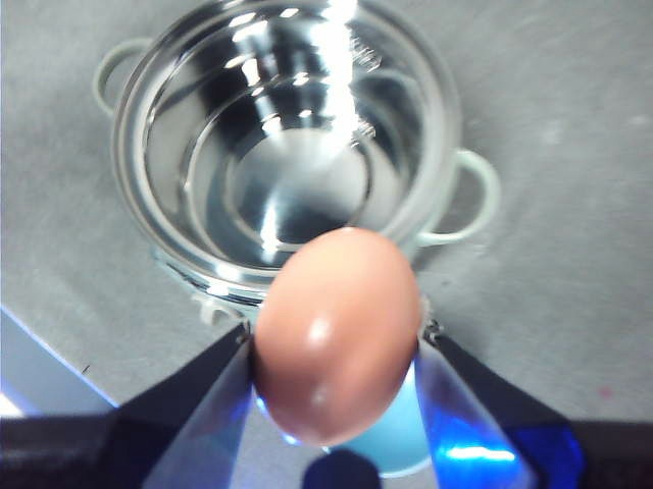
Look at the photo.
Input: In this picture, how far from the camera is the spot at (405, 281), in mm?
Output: Approximately 127 millimetres.
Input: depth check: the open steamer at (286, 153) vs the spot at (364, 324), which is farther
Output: Probably the open steamer at (286, 153).
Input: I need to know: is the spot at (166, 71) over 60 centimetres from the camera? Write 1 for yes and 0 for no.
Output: 0
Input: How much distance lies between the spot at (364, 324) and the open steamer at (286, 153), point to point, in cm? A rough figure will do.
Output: About 35 centimetres.
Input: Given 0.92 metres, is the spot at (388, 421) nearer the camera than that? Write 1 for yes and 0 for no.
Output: 1
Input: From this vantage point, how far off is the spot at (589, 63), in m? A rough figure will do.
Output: Close to 0.48 metres.
